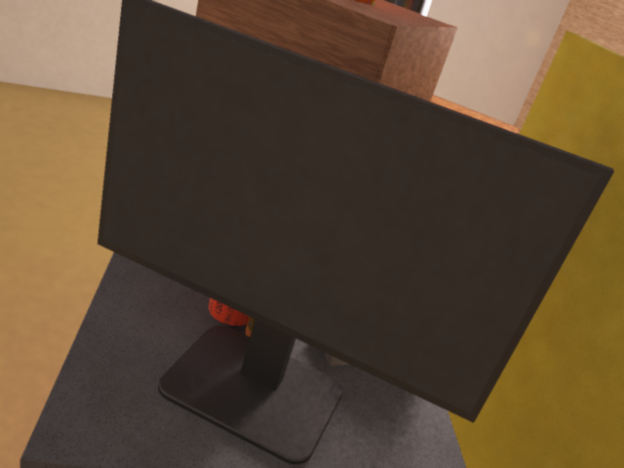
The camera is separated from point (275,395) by 79.7 cm.
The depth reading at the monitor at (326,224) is 66.6 cm.
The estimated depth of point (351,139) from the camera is 61.8 cm.
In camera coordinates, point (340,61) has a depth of 85.9 cm.
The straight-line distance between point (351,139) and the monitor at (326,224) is 10.4 cm.
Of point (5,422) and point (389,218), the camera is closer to point (389,218).
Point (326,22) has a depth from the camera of 85.5 cm.
